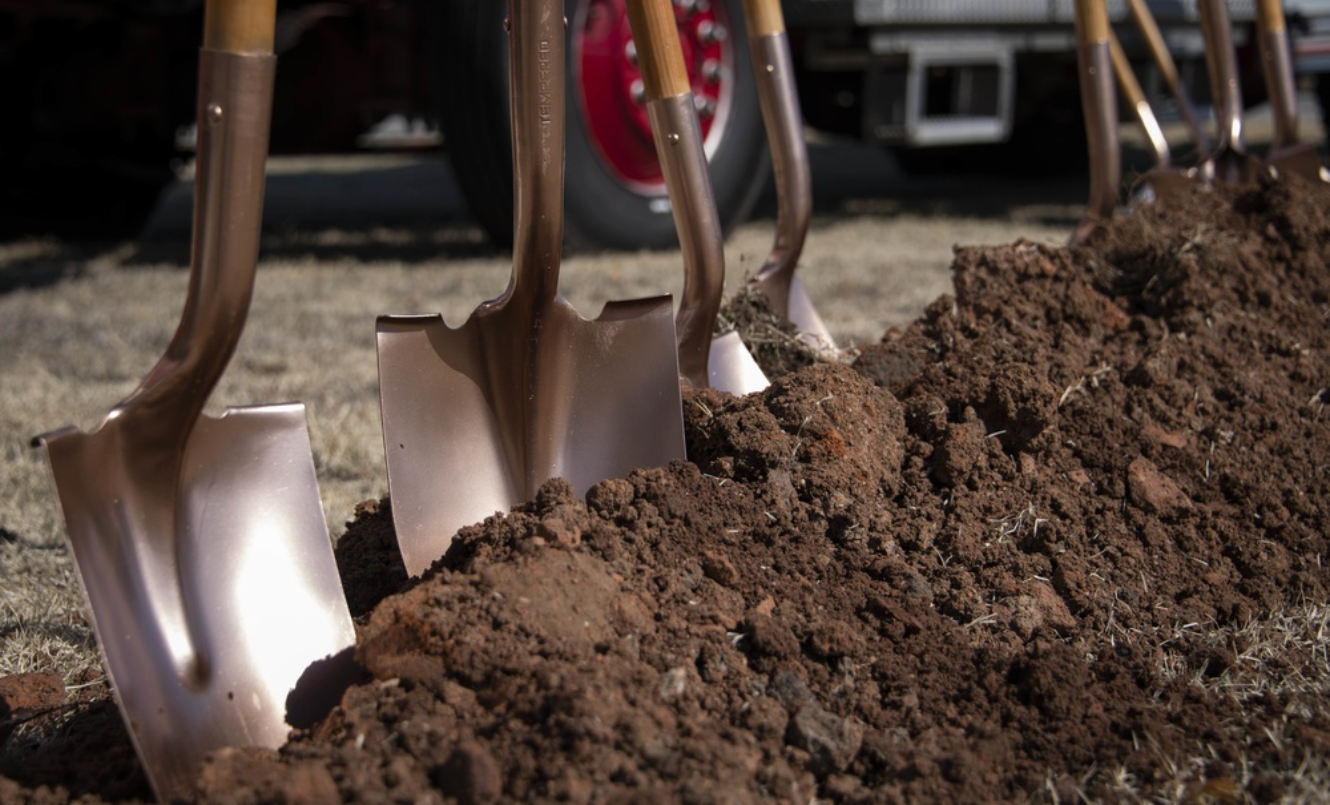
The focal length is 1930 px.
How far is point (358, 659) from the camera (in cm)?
130.7
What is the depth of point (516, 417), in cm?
144.4
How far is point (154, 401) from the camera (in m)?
1.299
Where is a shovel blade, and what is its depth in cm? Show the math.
Location: (519, 411)
Endpoints: (386, 457), (676, 355)
Size in pixels = √((676 - 386)² + (457 - 355)²) = 307 px
Actual size ≈ 23.0 cm
Distance from the camera = focal length · actual size / size in pixels = 1930 · 23.0 / 307 = 144.6 cm
